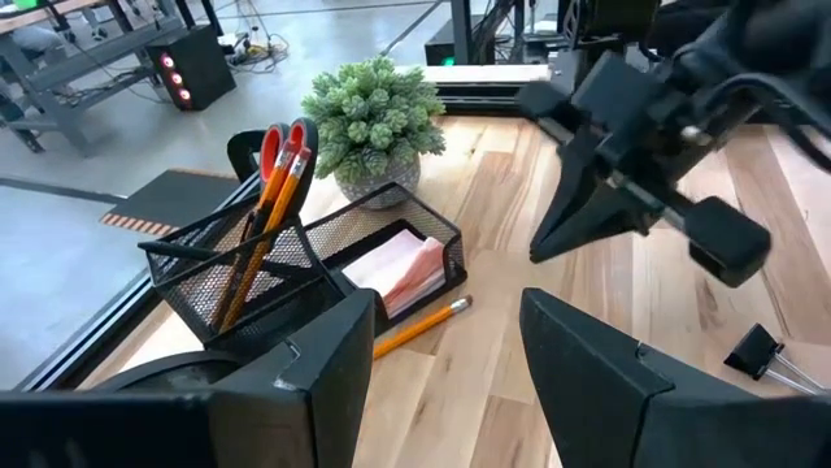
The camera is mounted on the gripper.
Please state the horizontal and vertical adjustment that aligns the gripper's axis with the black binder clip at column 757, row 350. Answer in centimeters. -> right: 21.2 cm / down: 10.7 cm
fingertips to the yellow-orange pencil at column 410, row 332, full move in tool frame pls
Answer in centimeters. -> left: 1.7 cm / down: 12.7 cm / forward: 18.9 cm
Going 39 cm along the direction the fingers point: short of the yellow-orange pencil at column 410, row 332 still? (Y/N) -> N
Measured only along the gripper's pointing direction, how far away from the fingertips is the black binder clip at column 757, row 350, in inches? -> 5.3 in
